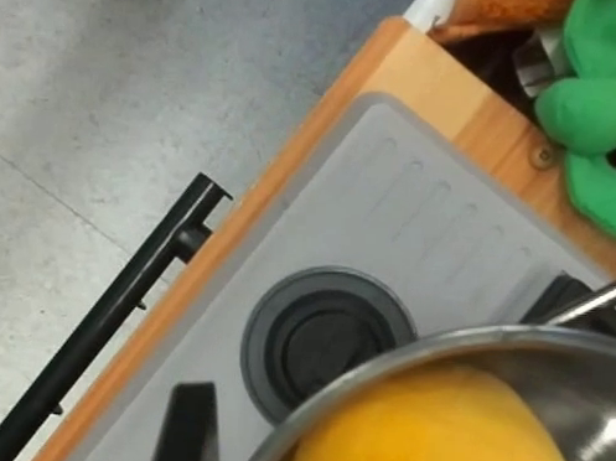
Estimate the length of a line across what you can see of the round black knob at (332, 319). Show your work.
Actual span ≈ 4.6 cm
Endpoints: (241, 375), (384, 288)
Apparent span = √((384 - 241)² + (375 - 288)²) = 167 px
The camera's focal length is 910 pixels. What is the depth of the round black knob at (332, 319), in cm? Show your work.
Distance from the camera = focal length × actual span / apparent span = 910 × 4.6 / 167 = 25.1 cm
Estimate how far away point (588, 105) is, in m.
0.25
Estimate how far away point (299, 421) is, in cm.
17.8
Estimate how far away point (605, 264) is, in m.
0.26
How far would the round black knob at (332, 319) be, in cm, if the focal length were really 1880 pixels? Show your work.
Distance from the camera = focal length × actual span / apparent span = 1880 × 4.6 / 167 = 51.8 cm
